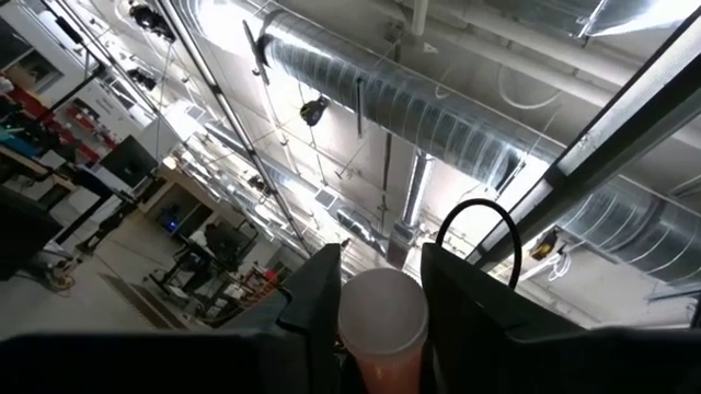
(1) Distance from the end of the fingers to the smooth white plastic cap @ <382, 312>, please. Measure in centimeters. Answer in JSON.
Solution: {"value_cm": 2.3}
